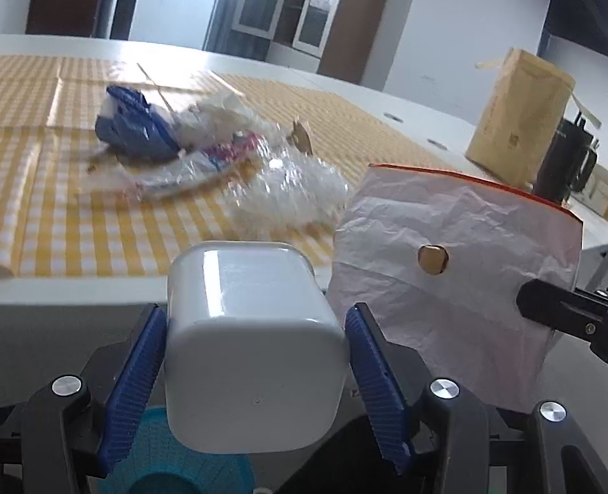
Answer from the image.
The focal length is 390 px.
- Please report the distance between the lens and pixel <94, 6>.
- roughly 71.6 inches
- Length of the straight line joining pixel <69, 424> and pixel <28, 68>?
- roughly 31.3 inches
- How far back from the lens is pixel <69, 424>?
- roughly 2.5 inches
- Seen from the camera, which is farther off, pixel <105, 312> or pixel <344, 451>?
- pixel <344, 451>
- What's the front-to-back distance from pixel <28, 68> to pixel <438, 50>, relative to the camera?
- roughly 80.6 inches
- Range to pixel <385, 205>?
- roughly 8.2 inches
